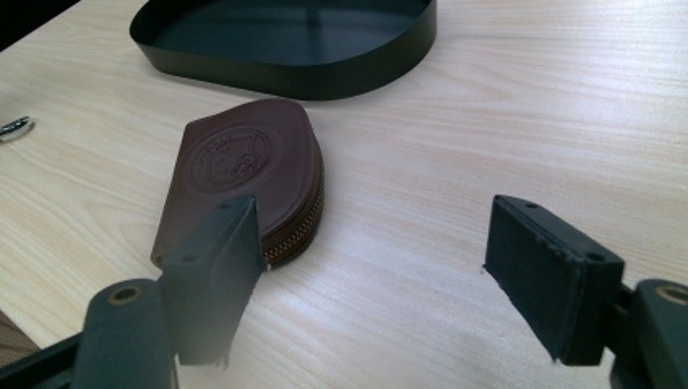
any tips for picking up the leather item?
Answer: grip the sides gently, avoid snagging the zip
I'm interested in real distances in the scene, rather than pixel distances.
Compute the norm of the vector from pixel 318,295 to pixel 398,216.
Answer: roughly 56 millimetres
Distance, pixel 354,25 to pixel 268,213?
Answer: roughly 203 millimetres
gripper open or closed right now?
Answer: It's open, with a wide gap between the jaws.
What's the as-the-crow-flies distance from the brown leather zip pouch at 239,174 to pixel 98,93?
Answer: roughly 243 millimetres
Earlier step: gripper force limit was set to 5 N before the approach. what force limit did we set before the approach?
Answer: 5 N
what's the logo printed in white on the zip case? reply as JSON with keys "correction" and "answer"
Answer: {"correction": "the logo isn't printed in white, it's embossed in the same brown as the case", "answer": "a round emblem"}
